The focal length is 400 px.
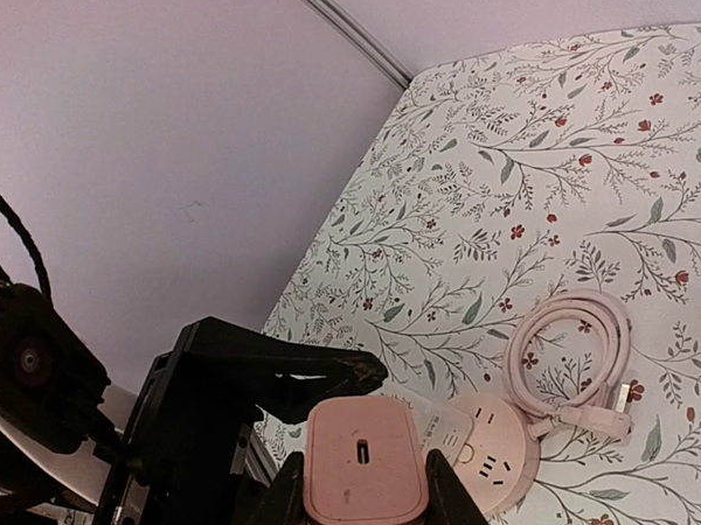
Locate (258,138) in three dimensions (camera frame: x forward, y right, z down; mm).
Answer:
(664, -161, -218)

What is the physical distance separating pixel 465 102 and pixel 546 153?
21.1cm

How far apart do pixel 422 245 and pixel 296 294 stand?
26.1cm

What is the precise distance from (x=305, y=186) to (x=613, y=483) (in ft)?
2.15

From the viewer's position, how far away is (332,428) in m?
0.09

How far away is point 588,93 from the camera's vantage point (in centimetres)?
37.6

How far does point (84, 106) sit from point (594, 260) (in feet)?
2.33

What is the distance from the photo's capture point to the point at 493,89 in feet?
1.70

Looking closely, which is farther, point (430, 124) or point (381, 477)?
point (430, 124)

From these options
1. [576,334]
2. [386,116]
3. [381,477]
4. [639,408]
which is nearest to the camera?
[381,477]

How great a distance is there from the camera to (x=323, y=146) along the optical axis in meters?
0.73

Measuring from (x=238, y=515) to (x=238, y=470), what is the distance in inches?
0.91

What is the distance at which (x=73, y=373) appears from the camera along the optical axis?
0.11 metres

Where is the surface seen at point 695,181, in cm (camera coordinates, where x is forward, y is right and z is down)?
(24.1, 28.8, -6.8)

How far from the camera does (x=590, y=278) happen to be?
0.951 feet

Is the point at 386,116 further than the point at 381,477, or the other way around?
the point at 386,116

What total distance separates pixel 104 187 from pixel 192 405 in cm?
55.5

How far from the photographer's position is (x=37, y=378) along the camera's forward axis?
91 mm

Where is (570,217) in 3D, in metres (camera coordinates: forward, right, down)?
(0.331, 0.205, -0.042)

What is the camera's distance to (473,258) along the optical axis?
40.4 cm

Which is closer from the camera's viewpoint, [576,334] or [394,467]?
[394,467]

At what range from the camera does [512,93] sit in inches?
18.95

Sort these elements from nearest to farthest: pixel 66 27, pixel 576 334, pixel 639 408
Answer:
pixel 639 408, pixel 576 334, pixel 66 27
